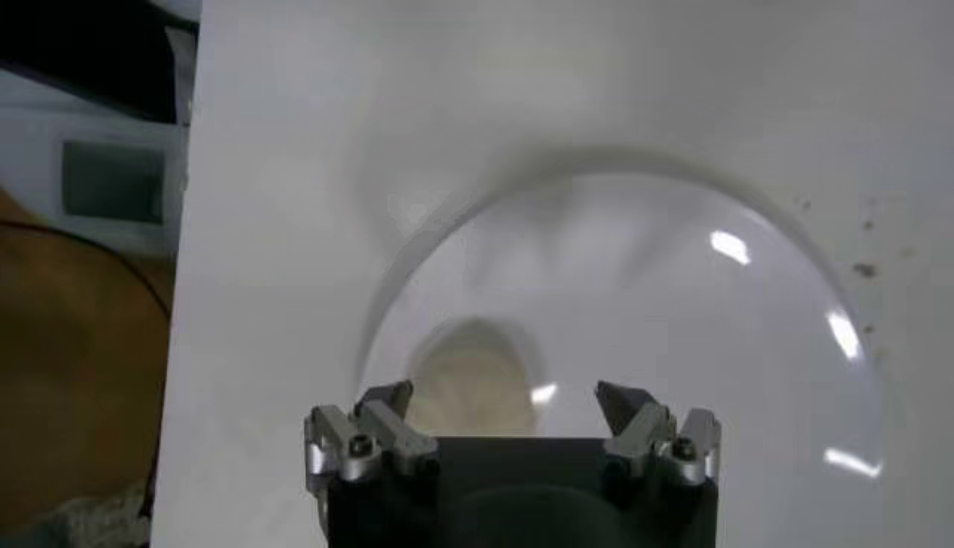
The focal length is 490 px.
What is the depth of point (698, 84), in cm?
31.9
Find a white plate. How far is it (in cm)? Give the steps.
Location: (661, 295)
Edges: (438, 245), (881, 438)
Size in the image = √((881 − 438)² + (438 − 245)²) = 483 px
Physical size ≈ 30.5 cm
Distance from the camera = focal length × physical size / size in the image = 490 × 30.5 / 483 = 30.9 cm
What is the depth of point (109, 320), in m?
0.956
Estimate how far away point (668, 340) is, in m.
0.311
